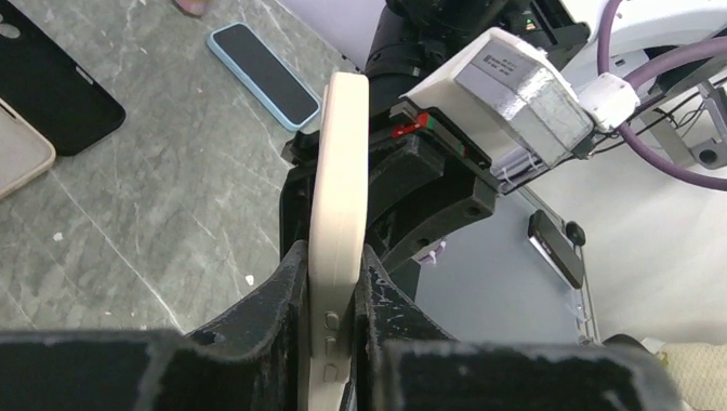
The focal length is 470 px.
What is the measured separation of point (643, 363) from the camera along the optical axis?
0.03 meters

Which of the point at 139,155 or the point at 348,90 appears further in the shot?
the point at 139,155

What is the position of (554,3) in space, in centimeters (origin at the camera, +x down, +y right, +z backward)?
(-13.6, 12.8, -31.1)

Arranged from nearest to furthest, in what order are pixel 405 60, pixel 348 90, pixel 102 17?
1. pixel 348 90
2. pixel 405 60
3. pixel 102 17

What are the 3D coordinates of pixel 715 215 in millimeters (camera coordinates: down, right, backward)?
(25, 863, -1144)

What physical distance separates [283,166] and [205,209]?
122 millimetres

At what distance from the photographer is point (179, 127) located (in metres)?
0.46

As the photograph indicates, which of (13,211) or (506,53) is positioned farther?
(13,211)

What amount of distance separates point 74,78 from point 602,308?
5.165 ft

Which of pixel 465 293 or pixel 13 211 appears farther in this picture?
pixel 465 293

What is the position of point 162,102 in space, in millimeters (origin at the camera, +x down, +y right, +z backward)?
(-104, -202, -463)

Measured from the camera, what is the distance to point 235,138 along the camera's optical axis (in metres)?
0.51

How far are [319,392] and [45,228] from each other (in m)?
0.32

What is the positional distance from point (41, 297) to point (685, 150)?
0.93 metres

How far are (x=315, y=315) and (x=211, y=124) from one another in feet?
1.40

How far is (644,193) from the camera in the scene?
1083 millimetres

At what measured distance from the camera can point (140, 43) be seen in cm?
47.9

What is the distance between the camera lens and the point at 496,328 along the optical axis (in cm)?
66.5

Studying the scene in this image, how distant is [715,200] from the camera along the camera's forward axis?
1104 mm

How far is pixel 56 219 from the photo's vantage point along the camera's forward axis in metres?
0.35

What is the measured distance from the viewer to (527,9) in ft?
0.93

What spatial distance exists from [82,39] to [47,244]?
215 millimetres

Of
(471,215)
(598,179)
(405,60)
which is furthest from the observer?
(598,179)
